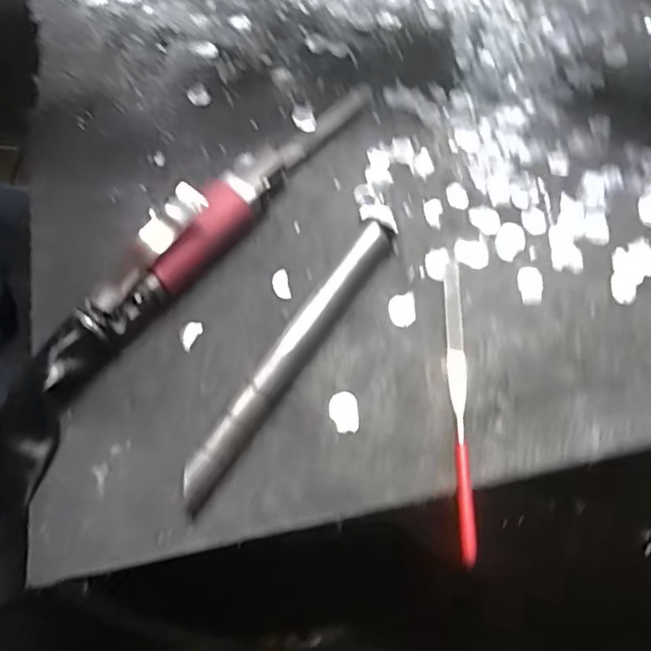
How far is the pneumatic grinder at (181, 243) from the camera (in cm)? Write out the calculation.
Edge pixels: (49, 393), (359, 85)
Actual size ≈ 27.0 cm
Apparent size = √((359 − 49)² + (393 − 85)²) = 437 px
Focal length ≈ 600 px
Depth = focal length × actual size / apparent size = 600 × 27.0 / 437 = 37.1 cm
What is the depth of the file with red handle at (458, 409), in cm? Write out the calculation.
Edge pixels: (449, 260), (470, 567)
Actual size ≈ 17.2 cm
Apparent size = √((470 − 449)² + (567 − 260)²) = 308 px
Depth = focal length × actual size / apparent size = 600 × 17.2 / 308 = 33.5 cm
